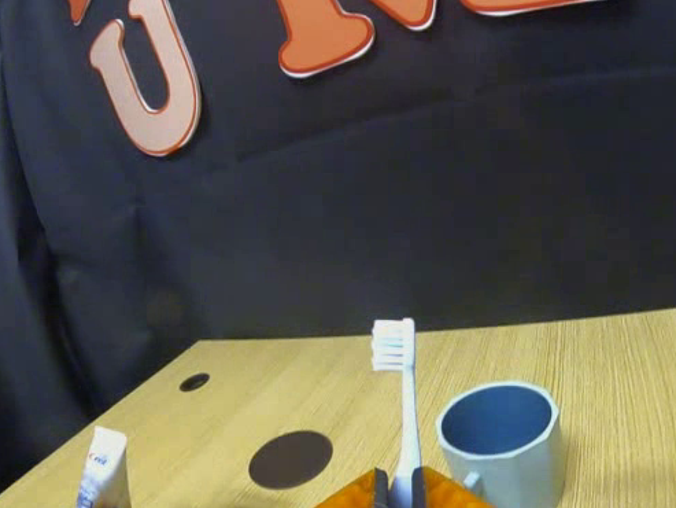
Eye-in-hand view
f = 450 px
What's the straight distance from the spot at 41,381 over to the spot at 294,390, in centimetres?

They're about 60.8 centimetres apart.

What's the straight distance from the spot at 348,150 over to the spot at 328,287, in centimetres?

They're about 23.7 centimetres apart.

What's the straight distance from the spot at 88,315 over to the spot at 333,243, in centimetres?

They're about 60.1 centimetres apart.

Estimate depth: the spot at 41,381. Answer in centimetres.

Depth: 73.8 centimetres.

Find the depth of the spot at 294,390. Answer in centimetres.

The spot at 294,390 sits about 56.2 centimetres away.

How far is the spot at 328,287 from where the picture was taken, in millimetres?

633 millimetres.

